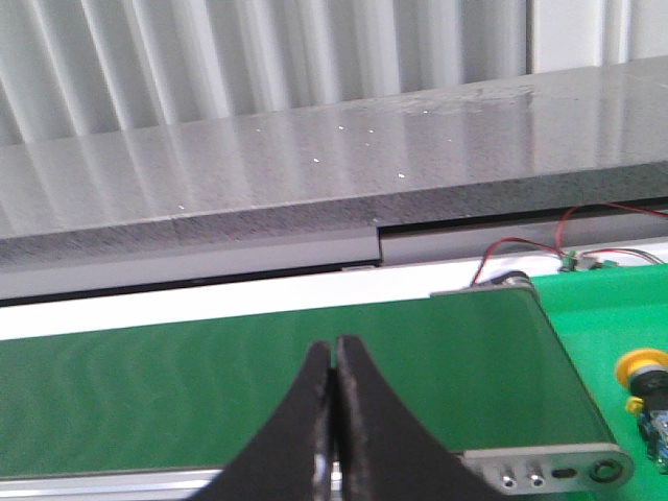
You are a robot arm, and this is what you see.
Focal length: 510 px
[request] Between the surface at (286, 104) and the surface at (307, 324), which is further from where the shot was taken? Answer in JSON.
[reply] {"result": "surface at (286, 104)"}
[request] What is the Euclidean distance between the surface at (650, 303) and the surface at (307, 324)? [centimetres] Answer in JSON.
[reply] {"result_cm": 30.3}
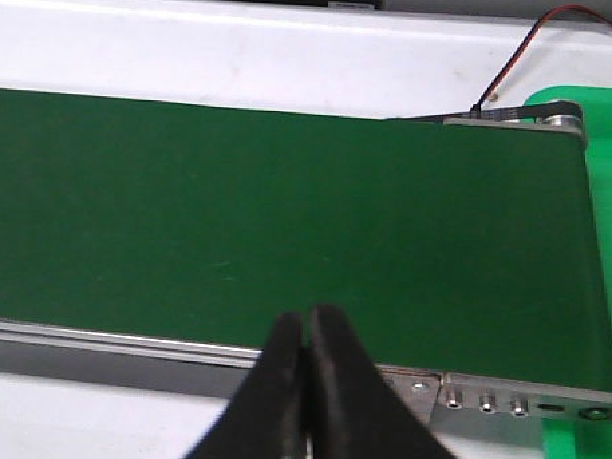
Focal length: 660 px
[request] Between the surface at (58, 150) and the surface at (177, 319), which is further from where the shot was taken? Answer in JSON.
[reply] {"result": "surface at (58, 150)"}
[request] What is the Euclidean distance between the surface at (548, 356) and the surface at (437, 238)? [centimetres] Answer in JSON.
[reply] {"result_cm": 7.5}
